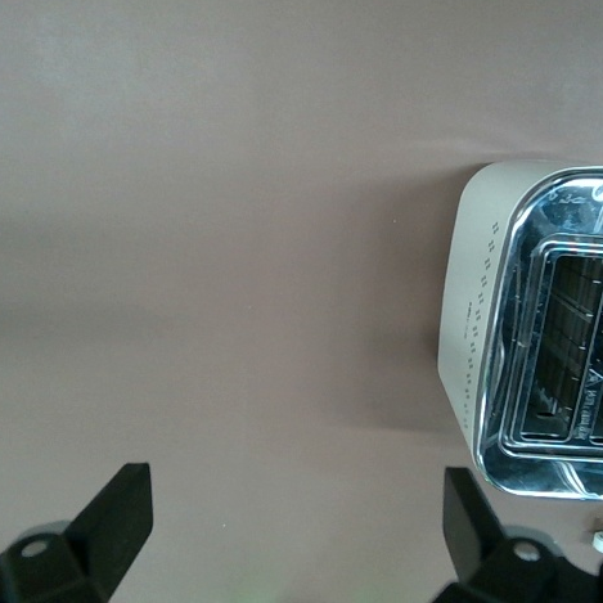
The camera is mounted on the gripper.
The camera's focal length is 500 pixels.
1. How far across, left or right, is the toaster @ (586, 274) from the jaws (mm)?
191 mm right
2. In the tool frame, what's the up-or-down component of the offset to the toaster @ (586, 274) from the tool axis (mm)?
53 mm up
